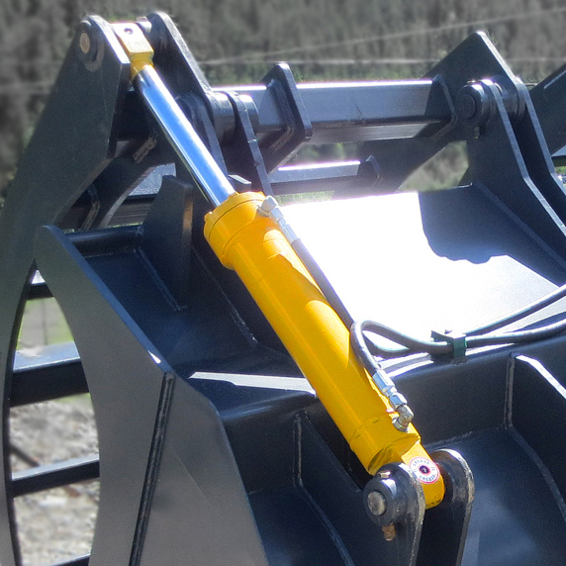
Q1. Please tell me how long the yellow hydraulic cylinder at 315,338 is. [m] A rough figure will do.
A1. 0.5 m

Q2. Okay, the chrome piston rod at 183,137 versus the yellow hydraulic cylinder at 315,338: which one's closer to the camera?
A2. The yellow hydraulic cylinder

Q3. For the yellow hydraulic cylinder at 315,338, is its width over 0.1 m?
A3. No

